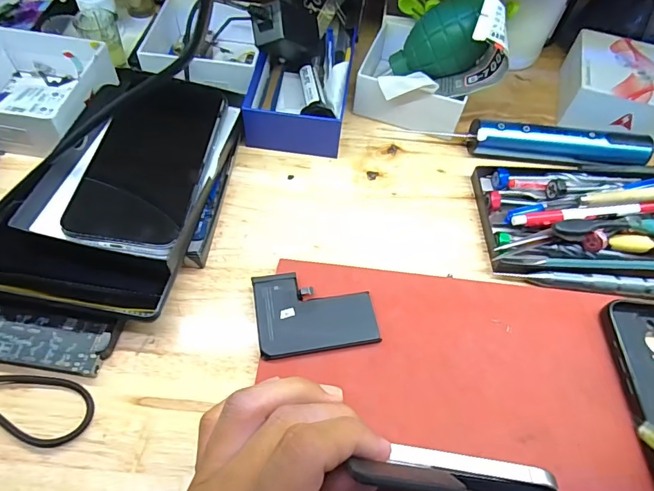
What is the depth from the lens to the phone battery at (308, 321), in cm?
29.4
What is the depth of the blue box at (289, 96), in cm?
41.1
